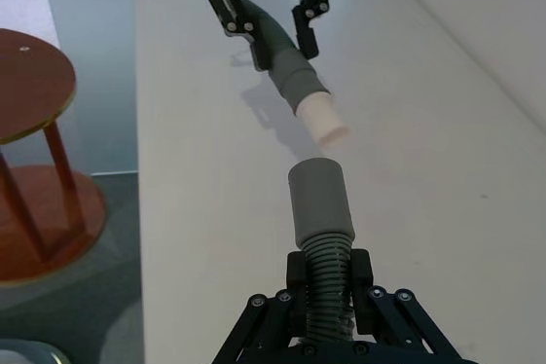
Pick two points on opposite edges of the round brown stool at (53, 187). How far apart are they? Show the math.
Real size ≈ 52.6 cm
Edge pixels: (53, 46), (53, 272)
Size in the image = 272 - 46 = 226 px
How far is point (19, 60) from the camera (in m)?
0.780
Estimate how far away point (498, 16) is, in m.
0.573
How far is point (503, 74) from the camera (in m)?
0.567
